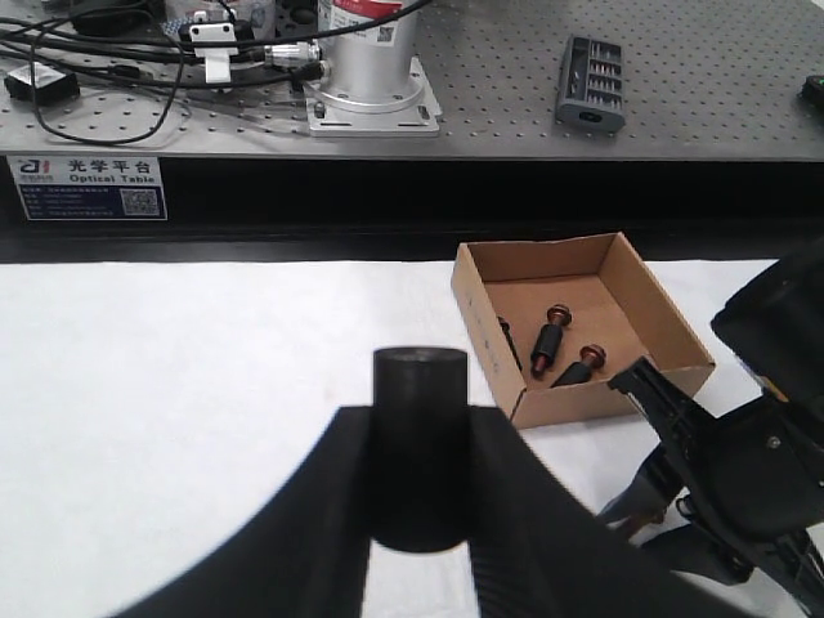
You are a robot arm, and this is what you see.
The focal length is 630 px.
Can I get the width of the cardboard box at [657, 303]?
=> 15.8 cm
Find the distance between the black sleeve at [419, 386] and the camera.
=> 10.6 cm
In this picture, how far from the camera is the cardboard box at [657, 303]?
=> 50.1 cm
